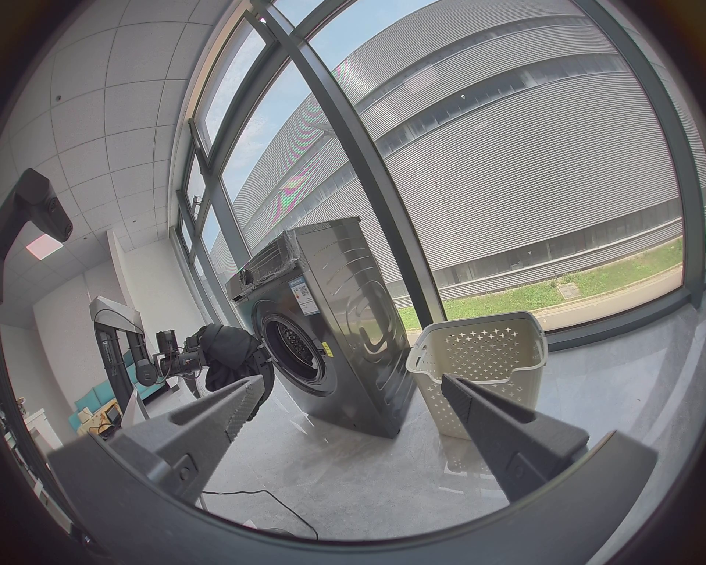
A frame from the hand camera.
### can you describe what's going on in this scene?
it's a bright room with big windows, where a dark front-loading washing machine stands on a shiny grey floor next to a pale laundry basket. a robot arm with something black hanging by it is near the washer's open door, and two gripper fingers show in the foreground. outside there's a large building with ribbed grey walls and a strip of grass.

### What's the depth to the machine at x=347, y=316? A rough figure will do.
58 centimetres

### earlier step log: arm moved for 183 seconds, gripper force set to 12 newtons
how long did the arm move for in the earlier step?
183 seconds

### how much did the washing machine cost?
can't tell from the photo

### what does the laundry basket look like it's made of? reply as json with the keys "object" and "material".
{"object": "laundry basket", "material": "plastic"}

